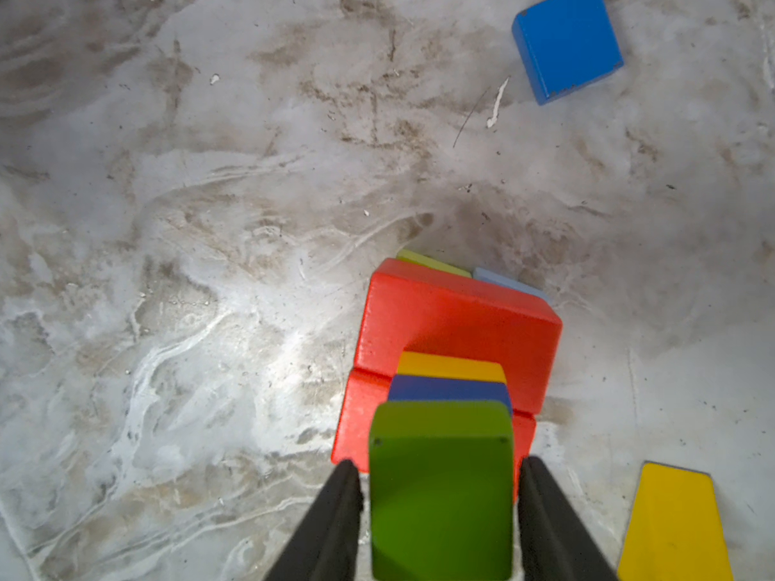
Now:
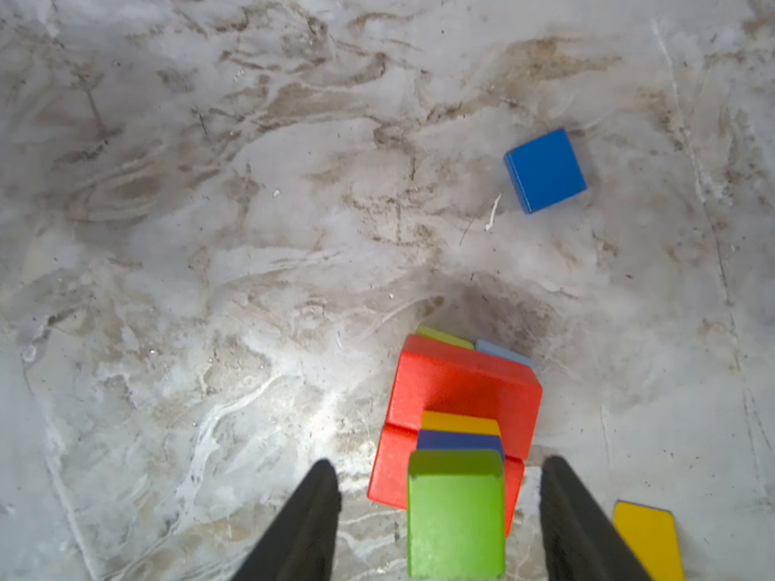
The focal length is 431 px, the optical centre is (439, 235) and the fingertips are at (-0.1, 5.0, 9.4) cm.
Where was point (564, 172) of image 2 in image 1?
[591, 43]
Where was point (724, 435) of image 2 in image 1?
out of view
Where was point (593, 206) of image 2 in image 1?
[628, 95]
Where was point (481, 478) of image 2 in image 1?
[479, 437]
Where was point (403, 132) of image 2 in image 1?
out of view
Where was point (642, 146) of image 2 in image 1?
[695, 13]
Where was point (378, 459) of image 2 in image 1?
[345, 412]
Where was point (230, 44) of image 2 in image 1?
out of view
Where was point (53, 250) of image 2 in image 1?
out of view
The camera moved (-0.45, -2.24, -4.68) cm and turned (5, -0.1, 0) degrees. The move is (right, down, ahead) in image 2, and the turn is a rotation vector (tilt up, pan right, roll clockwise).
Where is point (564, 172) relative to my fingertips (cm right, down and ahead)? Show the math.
Same point in image 1: (591, 43)
Lens distortion: small
Corrected for the turn = (591, 43) rotated by (-5, 0.1, 0) degrees = (587, 86)
Parallax in y = 86 - 172 = -86 px
Pixels from centre = 86 - 235 = -149 px
Depth = (focal length · move down - pixels from centre · move ahead) / parallax = (431 · (-2.24) - (-149) · (-4.68)) / (-86) = (-965.44 - 697.32) / (-86) = -1662.76 / (-86) = 19.3 cm
Right of the camera = (x - centre x) · depth / focal length = (564 - 439) · 19.3 / 431 = 5.6 cm
Down from the camera = (y - centre y) · depth / focal length = (172 - 235) · 19.3 / 431 = -2.8 cm
From the fingertips = (right, down, depth) - fingertips = (5.6, -2.8, 19.3) - (-0.1, 5.0, 9.4) = (5.7, -7.8, 9.9) cm
Between the fingers? no
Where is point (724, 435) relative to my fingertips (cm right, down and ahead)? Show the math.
Same point in image 1: out of view, so can't triangulate
Depth ≈ 21.6 cm
Right of the camera ≈ 14.3 cm
Down from the camera ≈ 9.4 cm
From the fingertips = (right, down, depth) - fingertips = (14.3, 9.4, 21.6) - (-0.1, 5.0, 9.4) = (14.4, 4.4, 12.2) cm
Between the fingers? no
